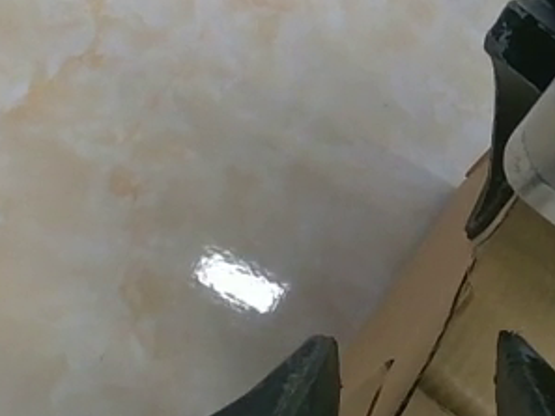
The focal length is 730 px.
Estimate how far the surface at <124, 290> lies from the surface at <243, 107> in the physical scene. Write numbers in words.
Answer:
Ten centimetres.
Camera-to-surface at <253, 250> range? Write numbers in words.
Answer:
Thirty-three centimetres.
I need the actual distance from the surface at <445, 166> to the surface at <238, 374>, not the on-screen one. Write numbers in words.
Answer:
Fifteen centimetres.
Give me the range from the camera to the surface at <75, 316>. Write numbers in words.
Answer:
Thirty centimetres.
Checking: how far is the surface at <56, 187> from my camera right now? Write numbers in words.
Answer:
Thirty-two centimetres.
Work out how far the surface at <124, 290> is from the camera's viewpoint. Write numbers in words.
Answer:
Thirty-one centimetres.
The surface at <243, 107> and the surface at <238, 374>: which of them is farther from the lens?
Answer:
The surface at <243, 107>.
